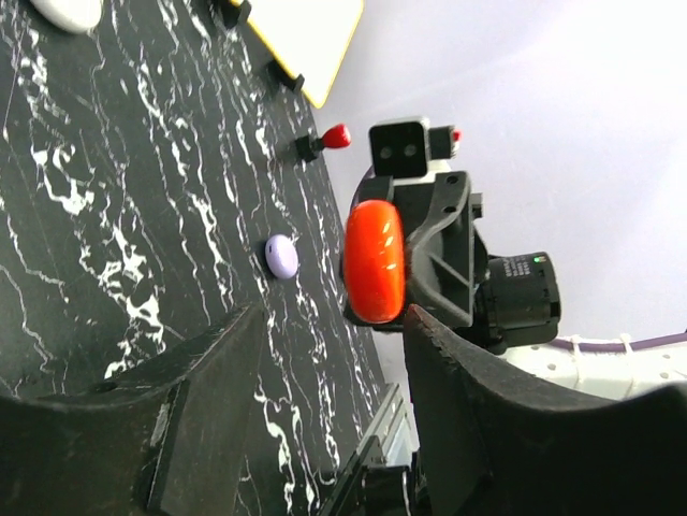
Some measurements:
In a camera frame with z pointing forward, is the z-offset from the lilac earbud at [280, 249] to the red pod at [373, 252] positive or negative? negative
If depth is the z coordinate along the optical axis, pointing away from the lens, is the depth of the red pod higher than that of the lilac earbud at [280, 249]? no
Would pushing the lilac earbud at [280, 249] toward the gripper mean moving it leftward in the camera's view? no
